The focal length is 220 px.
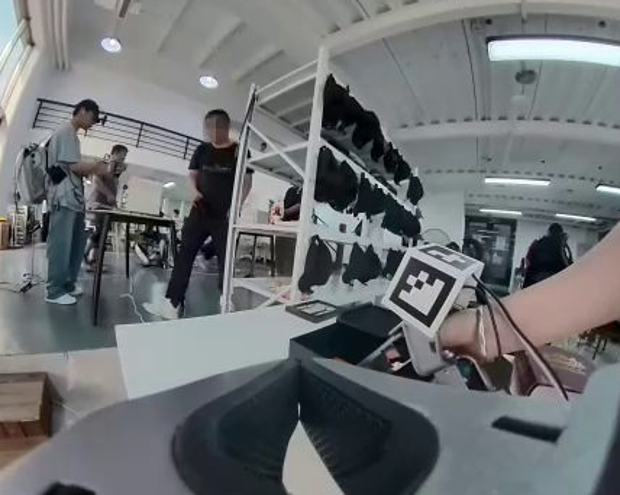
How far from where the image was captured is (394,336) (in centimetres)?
22.3

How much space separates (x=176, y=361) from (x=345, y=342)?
28.2cm

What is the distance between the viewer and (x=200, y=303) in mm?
1826

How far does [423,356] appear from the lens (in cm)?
18.3

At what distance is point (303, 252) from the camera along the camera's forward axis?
3.058 ft

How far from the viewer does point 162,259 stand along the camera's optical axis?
9.509 feet

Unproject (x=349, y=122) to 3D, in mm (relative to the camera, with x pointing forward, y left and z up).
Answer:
(1110, -225, 688)

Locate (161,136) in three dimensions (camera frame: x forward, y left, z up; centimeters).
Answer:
(463.3, 381.4, 294.0)

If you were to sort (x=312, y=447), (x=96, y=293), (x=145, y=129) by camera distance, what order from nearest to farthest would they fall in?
(x=312, y=447)
(x=96, y=293)
(x=145, y=129)

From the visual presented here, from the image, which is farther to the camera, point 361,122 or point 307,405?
point 361,122

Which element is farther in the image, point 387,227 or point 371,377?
point 387,227

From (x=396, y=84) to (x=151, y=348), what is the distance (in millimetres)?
2993

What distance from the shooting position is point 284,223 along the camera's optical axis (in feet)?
3.37

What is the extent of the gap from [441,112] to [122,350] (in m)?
3.56

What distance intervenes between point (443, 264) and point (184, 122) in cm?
679.5

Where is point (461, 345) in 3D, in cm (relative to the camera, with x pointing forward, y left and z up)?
(17.5, -14.3, -9.0)

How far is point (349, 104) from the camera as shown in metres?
1.02

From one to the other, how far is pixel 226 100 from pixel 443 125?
563.3 centimetres

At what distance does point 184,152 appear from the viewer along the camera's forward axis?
515.6cm

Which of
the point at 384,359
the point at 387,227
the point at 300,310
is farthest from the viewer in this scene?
the point at 387,227

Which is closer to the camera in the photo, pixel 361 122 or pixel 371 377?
pixel 371 377

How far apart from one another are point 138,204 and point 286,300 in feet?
4.04

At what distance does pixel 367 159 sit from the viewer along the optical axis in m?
1.51
